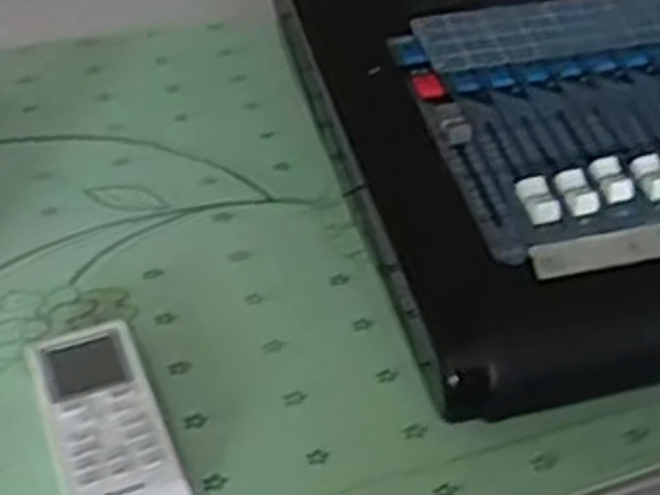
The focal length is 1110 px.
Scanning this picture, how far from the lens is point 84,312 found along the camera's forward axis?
1.842 ft

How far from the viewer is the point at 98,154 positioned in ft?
2.235

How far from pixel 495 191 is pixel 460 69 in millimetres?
95

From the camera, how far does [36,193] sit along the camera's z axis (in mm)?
651

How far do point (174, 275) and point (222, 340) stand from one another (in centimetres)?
5.7

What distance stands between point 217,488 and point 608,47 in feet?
0.997

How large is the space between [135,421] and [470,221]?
165mm

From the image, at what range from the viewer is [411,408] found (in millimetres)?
491

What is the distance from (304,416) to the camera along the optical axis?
0.491 m

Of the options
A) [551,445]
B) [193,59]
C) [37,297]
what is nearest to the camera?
[551,445]

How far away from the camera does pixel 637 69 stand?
56.4 cm

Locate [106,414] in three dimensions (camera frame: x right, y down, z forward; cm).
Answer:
(-9.0, 6.8, 46.9)

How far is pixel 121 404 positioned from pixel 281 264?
0.449 ft

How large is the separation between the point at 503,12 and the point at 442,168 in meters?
0.138

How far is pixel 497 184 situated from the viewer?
50.3cm

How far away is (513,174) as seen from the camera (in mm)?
508

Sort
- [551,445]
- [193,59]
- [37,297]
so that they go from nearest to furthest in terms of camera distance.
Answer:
[551,445], [37,297], [193,59]

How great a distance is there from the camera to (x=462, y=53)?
576mm

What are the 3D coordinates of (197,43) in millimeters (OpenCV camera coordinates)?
(-90, -141, 792)

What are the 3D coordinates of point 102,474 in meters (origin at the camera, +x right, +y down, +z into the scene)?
(-0.086, 0.087, 0.437)

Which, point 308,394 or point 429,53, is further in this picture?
point 429,53

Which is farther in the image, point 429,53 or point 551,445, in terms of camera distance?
point 429,53

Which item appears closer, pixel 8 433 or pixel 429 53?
pixel 8 433
